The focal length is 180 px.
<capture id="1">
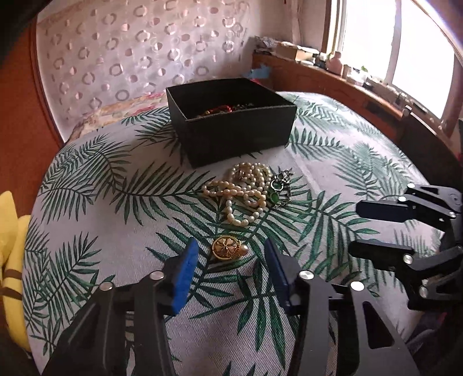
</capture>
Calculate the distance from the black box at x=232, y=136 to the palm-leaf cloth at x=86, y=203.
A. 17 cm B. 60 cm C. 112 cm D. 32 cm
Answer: A
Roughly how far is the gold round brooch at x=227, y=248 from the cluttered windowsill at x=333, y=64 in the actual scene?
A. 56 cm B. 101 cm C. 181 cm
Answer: C
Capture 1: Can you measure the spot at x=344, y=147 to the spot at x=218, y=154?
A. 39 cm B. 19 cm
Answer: B
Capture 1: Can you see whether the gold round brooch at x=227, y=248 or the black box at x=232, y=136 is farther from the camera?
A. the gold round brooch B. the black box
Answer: B
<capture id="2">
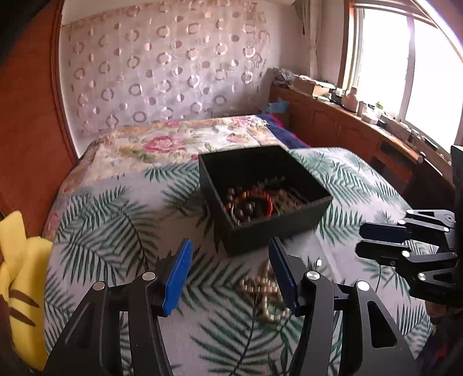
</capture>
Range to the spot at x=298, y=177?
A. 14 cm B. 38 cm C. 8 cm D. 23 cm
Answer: D
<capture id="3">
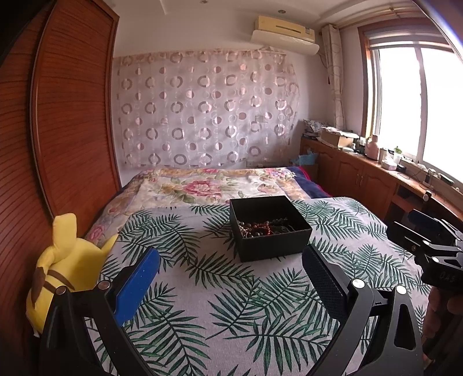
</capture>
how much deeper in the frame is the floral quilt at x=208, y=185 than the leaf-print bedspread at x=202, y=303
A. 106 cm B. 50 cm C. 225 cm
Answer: A
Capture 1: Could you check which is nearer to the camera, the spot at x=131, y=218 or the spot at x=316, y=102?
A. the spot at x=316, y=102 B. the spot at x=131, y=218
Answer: B
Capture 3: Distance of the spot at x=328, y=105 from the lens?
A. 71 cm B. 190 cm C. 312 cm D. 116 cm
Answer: B
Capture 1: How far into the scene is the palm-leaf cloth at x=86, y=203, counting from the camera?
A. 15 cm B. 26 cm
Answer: A
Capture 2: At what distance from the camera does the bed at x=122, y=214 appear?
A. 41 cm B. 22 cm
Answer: B
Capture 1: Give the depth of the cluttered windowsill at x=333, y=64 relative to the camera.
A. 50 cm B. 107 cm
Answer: B
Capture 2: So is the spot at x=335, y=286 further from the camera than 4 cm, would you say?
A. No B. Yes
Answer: B
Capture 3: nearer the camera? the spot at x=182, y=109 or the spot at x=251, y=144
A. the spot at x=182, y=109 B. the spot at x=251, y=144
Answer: A
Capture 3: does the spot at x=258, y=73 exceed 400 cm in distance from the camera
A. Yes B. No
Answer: B
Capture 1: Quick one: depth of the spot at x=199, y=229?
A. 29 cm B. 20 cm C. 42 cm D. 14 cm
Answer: D
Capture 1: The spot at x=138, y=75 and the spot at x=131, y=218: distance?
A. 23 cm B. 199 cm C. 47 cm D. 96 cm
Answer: B
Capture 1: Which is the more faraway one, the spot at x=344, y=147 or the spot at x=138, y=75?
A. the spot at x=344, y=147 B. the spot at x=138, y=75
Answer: B
